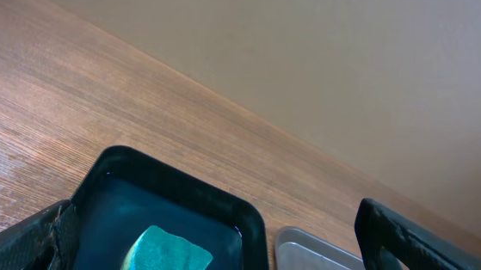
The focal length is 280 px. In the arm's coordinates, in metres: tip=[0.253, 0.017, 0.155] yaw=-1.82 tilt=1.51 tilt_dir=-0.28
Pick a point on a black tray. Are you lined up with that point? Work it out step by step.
Black tray: at (174, 188)
Where the gripper would land, going straight down: below the image
Gap right in the image ≈ 0.032 m
Gap up in the image ≈ 0.160 m
Image right, in the arm's axes = (cos(yaw), sin(yaw)) = (cos(-1.82), sin(-1.82)) = (-0.247, -0.969)
Image up, in the arm's axes = (-sin(yaw), cos(yaw)) = (0.969, -0.247)
Move = gap right · image right + gap up · image up = 0.032 · (-0.247, -0.969) + 0.160 · (0.969, -0.247) = (0.147, -0.071) m
Target = tip + move = (0.253, 0.017) + (0.147, -0.071) = (0.400, -0.054) m
Length of the move = √(0.147² + (-0.071)²) = 0.163 m
Lined up (within 0.02 m)? 0.163 ≥ 0.02, so no
